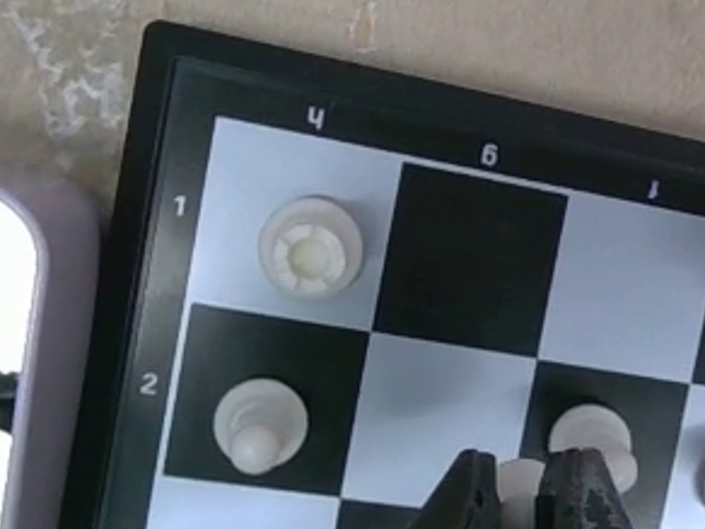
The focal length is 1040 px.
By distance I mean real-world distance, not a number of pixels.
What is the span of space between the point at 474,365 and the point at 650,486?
0.043m

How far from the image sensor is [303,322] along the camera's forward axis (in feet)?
0.634

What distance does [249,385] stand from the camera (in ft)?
0.622

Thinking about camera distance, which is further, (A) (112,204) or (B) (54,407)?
(A) (112,204)

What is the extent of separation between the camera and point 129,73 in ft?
0.672

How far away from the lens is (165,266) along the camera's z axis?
0.629 feet

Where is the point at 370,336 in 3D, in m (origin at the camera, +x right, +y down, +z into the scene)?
(0.004, 0.013, 0.193)

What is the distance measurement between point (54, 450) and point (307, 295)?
47 millimetres

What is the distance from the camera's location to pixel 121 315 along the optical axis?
19.3 cm

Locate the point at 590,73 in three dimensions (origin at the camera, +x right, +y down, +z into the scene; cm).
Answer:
(4.8, -3.9, 20.7)

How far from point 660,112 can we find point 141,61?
0.099 metres

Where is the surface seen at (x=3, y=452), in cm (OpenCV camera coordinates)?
(-6.2, 3.5, 20.8)

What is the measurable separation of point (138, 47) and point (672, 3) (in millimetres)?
103

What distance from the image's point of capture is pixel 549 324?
194 mm

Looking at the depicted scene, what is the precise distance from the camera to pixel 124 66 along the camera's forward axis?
205mm

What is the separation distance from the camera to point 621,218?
0.631 feet

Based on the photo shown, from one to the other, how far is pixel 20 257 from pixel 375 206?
6.5cm

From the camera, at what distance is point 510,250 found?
0.631ft
